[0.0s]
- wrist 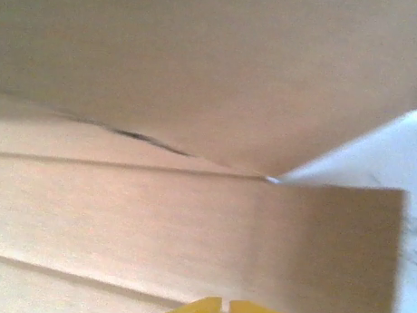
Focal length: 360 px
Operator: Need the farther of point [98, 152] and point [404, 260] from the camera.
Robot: Point [98, 152].
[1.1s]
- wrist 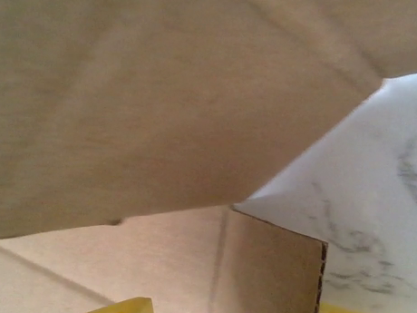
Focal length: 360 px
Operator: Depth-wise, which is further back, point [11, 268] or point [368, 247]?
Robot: Point [11, 268].
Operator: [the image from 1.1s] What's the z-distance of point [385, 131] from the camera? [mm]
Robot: 92 millimetres.
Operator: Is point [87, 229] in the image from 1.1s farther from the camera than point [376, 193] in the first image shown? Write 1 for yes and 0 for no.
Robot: 1
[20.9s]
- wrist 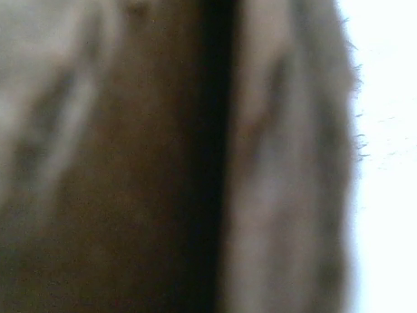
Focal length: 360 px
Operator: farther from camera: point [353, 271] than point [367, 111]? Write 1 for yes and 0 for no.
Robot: 0
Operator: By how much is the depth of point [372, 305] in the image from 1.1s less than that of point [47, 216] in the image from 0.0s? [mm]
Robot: 78 millimetres.
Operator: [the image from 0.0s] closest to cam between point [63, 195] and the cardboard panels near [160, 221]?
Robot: The cardboard panels near [160, 221].
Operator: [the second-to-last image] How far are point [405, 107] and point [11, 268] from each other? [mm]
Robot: 205 millimetres.
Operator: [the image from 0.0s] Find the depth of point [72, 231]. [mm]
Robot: 159 millimetres.
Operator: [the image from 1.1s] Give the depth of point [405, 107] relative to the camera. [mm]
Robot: 89 millimetres.
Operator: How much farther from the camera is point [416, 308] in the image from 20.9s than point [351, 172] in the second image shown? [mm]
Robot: 46 millimetres.
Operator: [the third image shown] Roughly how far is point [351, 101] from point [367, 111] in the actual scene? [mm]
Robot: 10 millimetres.
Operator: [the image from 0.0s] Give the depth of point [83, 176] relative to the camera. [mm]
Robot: 163 millimetres.
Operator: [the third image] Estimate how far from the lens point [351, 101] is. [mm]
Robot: 196 millimetres.
